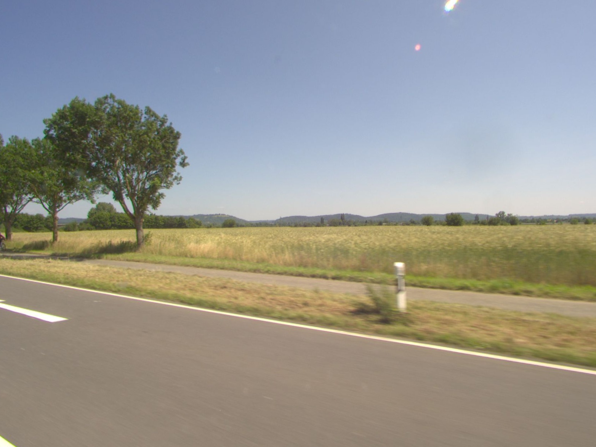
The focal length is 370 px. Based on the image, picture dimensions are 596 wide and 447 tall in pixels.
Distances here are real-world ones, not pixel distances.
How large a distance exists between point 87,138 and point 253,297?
1984 centimetres

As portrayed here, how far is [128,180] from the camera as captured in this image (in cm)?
2354

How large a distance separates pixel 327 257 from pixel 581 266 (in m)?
8.85

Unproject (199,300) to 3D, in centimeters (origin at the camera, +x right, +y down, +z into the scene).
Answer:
(-212, 159, 813)

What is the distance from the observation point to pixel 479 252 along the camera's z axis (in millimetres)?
12308

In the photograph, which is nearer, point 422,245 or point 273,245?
point 422,245

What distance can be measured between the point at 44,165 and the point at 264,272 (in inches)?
1106

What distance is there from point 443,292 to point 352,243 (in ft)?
20.5

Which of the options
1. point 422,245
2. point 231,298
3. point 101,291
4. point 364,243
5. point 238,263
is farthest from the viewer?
point 238,263

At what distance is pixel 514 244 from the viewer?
12.0 m

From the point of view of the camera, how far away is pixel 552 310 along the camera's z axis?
7.74 metres

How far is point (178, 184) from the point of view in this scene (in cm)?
2721

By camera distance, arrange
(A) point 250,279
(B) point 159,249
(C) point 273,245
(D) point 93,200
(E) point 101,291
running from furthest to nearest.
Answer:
(D) point 93,200 > (B) point 159,249 > (C) point 273,245 > (A) point 250,279 > (E) point 101,291

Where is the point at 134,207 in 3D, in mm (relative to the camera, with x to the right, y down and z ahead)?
(-10261, -971, 23944)

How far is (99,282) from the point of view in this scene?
1070cm

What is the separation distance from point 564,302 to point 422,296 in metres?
3.28

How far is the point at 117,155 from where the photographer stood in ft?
75.0

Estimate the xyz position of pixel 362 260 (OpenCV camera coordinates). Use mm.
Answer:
(2530, 1424, 14643)

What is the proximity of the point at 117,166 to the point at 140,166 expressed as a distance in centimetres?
283

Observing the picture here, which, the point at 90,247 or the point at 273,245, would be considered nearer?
the point at 273,245

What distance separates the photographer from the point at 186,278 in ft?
39.8

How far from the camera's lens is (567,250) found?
10.8 metres
